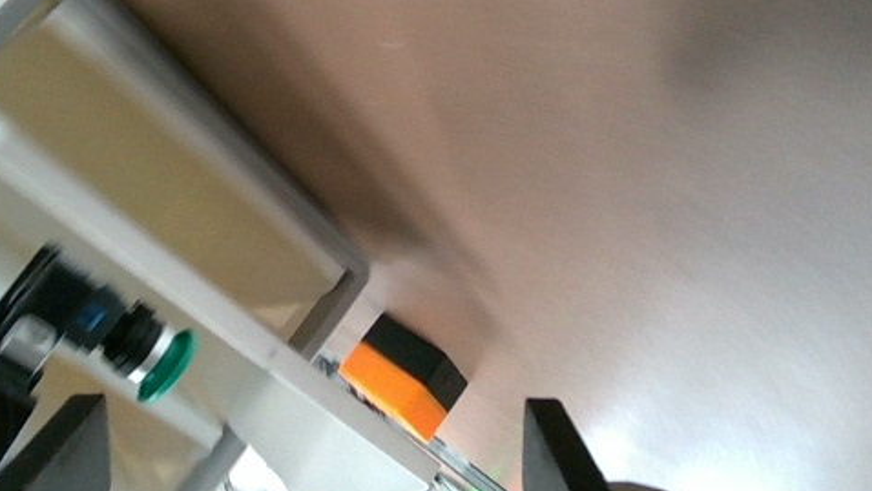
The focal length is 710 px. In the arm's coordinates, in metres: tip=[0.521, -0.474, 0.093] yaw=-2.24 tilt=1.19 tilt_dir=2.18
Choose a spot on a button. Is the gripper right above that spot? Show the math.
Button: pixel (165, 367)
Spot straight below the gripper: (533, 120)
Error right in the image ~ -0.087 m
Error up in the image ~ -0.167 m
Image right, in the arm's axes = (cos(yaw), sin(yaw)) = (cos(-2.24), sin(-2.24)) = (-0.620, -0.784)
Image up, in the arm's axes = (-sin(yaw), cos(yaw)) = (0.784, -0.620)
Move = error right * image right + error up * image up = -0.087 * (-0.620, -0.784) + (-0.167) * (0.784, -0.620) = (-0.077, 0.172) m
Goal = tip + move = (0.521, -0.474) + (-0.077, 0.172) = (0.444, -0.302) m
Length of the move = sqrt((-0.077)**2 + 0.172**2) = 0.188 m
Lined up (within 0.02 m)? 0.188 >= 0.02, so no
